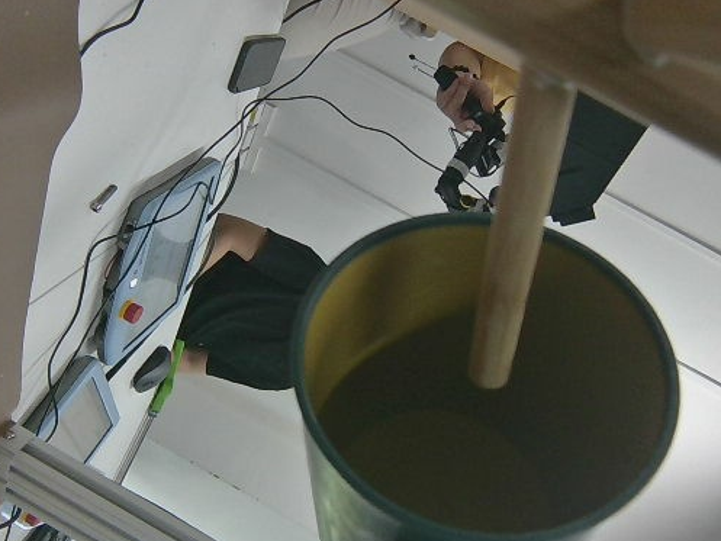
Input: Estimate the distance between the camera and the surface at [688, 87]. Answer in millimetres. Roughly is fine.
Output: 93 mm
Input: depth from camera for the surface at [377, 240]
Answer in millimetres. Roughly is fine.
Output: 149 mm
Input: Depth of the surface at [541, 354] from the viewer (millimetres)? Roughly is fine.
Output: 171 mm
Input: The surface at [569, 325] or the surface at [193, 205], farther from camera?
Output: the surface at [193, 205]
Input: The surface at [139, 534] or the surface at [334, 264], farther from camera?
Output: the surface at [139, 534]
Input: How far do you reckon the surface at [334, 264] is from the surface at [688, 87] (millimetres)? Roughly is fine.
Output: 77 mm
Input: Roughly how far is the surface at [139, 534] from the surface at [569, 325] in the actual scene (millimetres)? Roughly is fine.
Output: 499 mm
